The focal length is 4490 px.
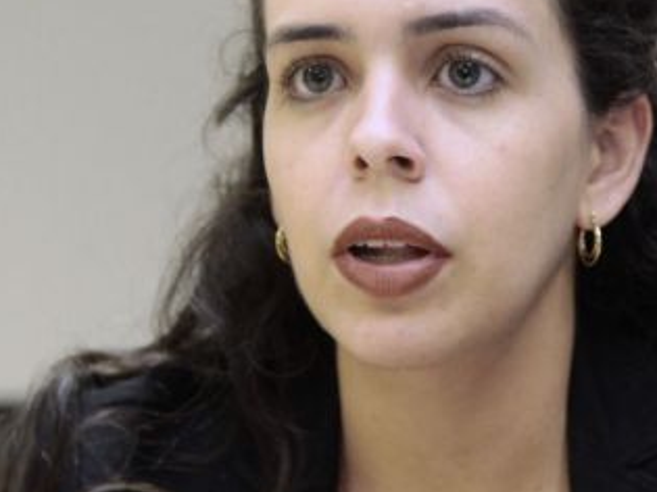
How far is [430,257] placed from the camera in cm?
273

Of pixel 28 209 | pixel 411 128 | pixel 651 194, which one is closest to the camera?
pixel 411 128

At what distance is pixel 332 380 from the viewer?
10.5 feet

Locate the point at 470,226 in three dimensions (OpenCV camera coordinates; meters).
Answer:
(0.09, -0.01, 2.74)

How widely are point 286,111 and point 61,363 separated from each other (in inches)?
20.6

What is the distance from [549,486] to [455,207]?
413 millimetres

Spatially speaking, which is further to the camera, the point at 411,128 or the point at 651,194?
the point at 651,194

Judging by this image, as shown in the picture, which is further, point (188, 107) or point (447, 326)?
point (188, 107)

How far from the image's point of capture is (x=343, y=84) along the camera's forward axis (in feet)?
9.08

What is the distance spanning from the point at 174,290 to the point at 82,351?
8 cm

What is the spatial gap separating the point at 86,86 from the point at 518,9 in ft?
20.2

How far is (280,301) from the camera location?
3.21 metres

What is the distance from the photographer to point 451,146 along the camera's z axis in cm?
271

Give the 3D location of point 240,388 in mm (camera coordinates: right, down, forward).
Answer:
(-62, 101, 3181)

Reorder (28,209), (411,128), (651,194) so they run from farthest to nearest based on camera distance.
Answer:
(28,209) > (651,194) > (411,128)

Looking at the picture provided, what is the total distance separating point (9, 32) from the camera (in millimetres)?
8808

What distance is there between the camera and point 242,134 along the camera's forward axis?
351 cm

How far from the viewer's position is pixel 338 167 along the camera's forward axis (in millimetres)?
2705

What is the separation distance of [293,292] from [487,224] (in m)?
0.49

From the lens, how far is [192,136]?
900 centimetres

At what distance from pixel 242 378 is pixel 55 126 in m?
5.72

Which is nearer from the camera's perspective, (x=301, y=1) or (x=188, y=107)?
(x=301, y=1)

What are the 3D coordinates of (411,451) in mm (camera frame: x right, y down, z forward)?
(57, 140, 3071)
